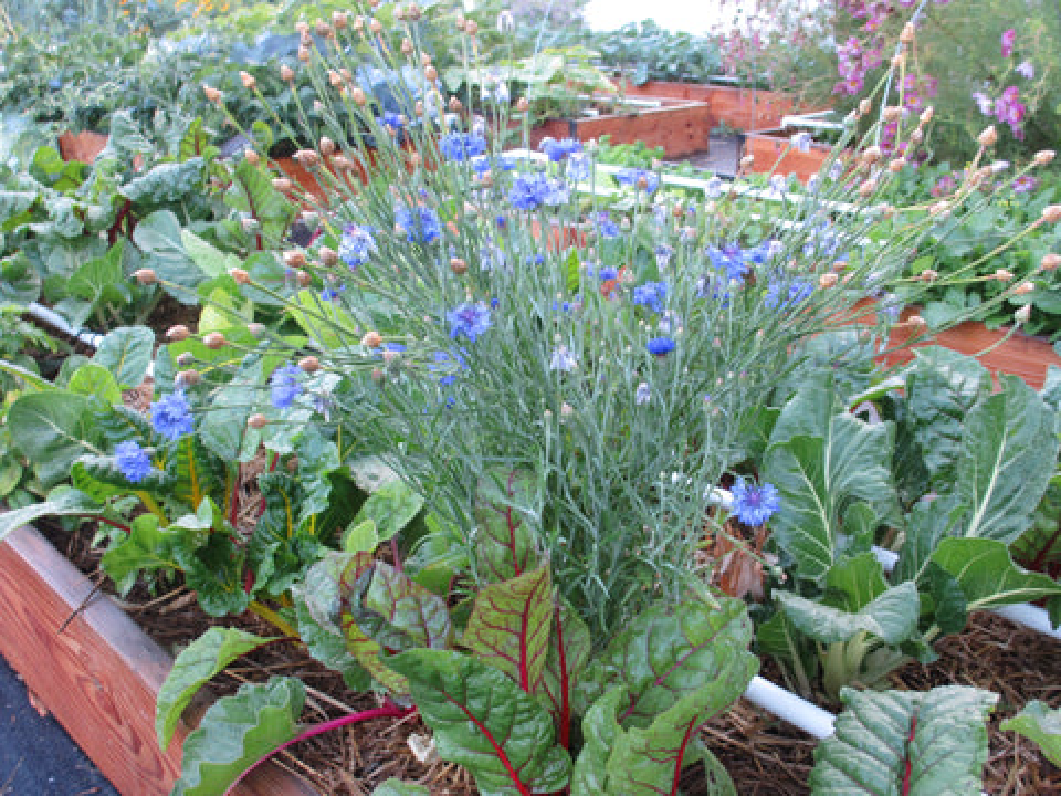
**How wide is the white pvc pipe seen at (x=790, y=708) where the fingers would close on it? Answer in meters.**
About 0.027 m, judging by the image.

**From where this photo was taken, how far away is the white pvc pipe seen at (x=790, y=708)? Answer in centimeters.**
The white pvc pipe seen at (x=790, y=708) sits about 124.1 cm away.

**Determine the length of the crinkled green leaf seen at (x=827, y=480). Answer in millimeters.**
227 mm.

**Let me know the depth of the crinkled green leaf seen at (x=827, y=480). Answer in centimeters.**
I'd say 134.0 cm.

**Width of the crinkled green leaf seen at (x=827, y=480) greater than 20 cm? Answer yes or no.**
no

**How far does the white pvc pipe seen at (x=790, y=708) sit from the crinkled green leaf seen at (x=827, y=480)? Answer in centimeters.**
I get 26.1 cm.

